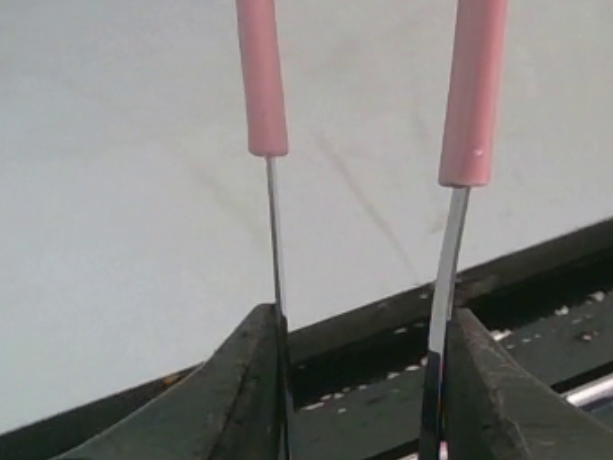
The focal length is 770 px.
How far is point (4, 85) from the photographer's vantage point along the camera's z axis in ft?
0.758

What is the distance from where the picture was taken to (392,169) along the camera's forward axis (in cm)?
27.2

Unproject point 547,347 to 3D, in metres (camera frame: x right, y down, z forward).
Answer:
(0.105, 0.051, 0.326)

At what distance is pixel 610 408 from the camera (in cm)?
34.8

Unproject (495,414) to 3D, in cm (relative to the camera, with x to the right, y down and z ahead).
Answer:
(2.2, 2.2, 8.9)

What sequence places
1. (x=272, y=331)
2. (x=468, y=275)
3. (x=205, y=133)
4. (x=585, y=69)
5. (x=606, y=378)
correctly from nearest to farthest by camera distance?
(x=272, y=331) → (x=205, y=133) → (x=585, y=69) → (x=468, y=275) → (x=606, y=378)

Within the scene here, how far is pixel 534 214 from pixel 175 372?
5.86 inches

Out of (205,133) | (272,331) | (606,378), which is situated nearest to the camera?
(272,331)

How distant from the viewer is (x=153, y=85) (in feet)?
0.790

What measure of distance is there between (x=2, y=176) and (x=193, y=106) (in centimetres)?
6.1

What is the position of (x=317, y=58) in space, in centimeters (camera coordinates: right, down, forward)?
(0.4, -5.5, 24.8)

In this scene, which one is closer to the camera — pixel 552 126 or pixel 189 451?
pixel 189 451

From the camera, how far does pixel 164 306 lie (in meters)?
0.276

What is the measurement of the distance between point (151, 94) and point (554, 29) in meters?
0.138

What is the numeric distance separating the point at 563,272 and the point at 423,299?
0.062 metres

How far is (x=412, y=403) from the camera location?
1.051ft

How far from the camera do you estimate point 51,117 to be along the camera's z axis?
23.8 cm

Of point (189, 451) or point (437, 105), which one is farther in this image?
point (437, 105)

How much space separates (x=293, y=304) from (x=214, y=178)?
59mm

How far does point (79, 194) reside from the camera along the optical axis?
0.251m

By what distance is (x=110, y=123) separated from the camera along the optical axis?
243 mm
